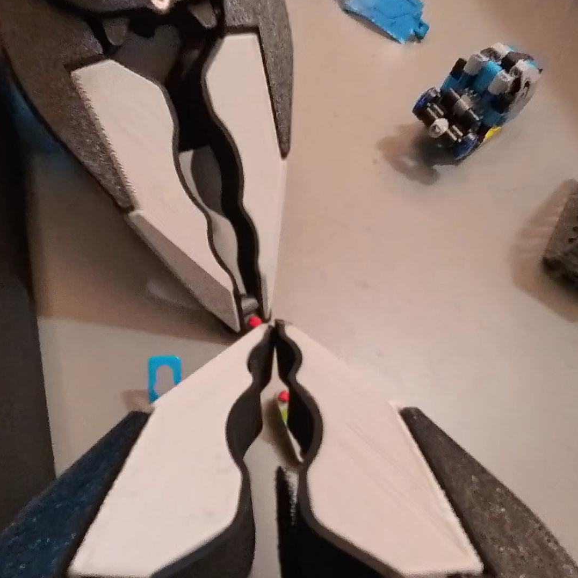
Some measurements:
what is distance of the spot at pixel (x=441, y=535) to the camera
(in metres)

0.06 metres

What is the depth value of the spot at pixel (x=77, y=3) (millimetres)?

135 millimetres

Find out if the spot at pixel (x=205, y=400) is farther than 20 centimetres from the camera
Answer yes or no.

no

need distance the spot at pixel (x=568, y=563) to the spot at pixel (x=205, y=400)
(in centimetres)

7 centimetres

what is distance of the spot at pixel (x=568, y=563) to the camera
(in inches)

2 inches

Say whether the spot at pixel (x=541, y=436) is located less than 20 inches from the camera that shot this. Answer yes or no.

yes

